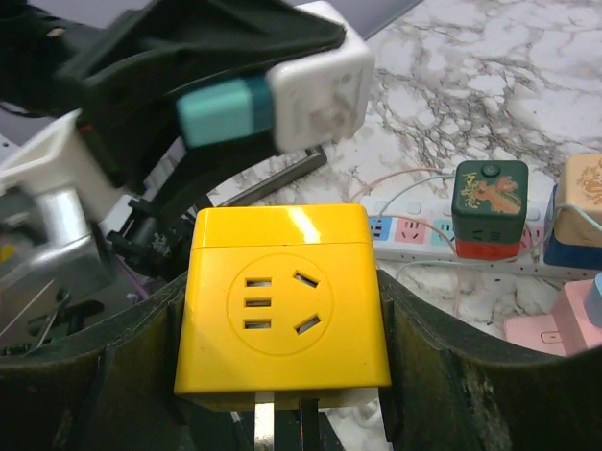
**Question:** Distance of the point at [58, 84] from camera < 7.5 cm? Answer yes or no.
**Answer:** no

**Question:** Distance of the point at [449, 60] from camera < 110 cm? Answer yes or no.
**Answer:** yes

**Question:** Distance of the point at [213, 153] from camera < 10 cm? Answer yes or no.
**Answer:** no

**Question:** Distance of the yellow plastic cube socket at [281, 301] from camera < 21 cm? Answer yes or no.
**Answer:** yes

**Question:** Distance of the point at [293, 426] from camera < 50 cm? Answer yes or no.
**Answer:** yes

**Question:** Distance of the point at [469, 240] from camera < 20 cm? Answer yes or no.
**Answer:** no

